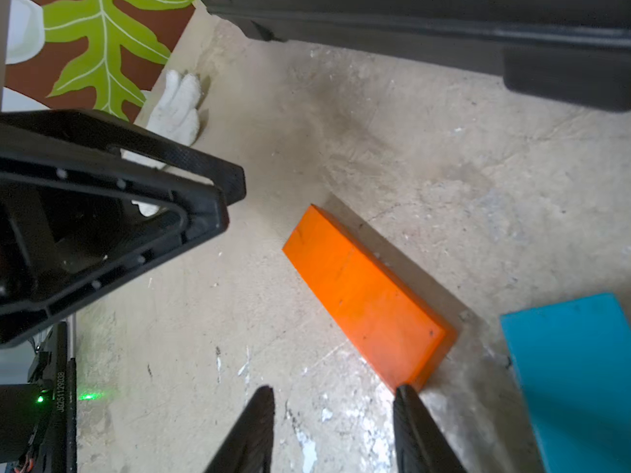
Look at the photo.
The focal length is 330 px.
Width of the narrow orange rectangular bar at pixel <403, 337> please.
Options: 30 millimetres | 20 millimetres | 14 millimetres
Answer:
30 millimetres
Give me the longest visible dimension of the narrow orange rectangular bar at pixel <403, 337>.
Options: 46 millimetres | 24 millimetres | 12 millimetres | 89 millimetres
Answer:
89 millimetres
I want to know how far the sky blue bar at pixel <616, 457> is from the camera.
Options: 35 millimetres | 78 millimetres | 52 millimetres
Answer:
78 millimetres
